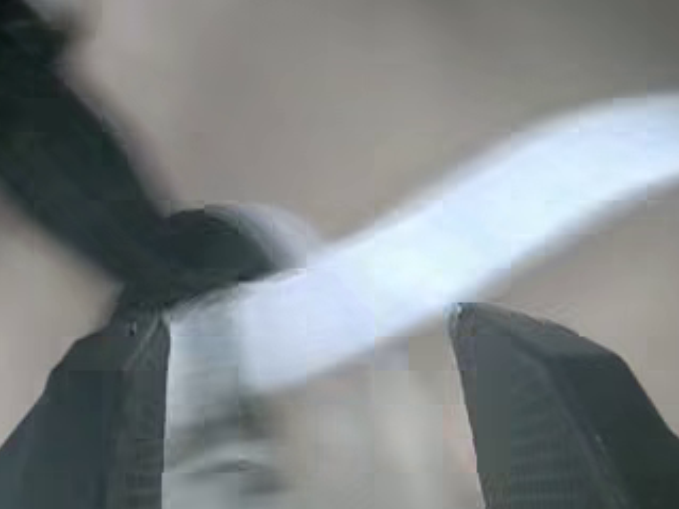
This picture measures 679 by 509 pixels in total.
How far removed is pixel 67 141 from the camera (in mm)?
188

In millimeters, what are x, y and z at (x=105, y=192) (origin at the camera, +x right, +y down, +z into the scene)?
(-53, -14, 187)

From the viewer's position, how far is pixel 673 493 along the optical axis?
6.7cm

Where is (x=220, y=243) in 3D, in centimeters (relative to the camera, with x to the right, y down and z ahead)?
(-2.7, -0.2, 19.3)

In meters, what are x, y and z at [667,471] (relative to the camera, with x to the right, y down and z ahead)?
(0.026, 0.017, 0.069)

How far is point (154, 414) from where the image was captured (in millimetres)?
90

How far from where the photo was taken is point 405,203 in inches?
7.36

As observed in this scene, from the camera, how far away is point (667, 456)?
0.070 m

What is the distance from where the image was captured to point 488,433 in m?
0.096

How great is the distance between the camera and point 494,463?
9.4 cm

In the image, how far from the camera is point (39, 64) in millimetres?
188

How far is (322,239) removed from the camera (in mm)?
200
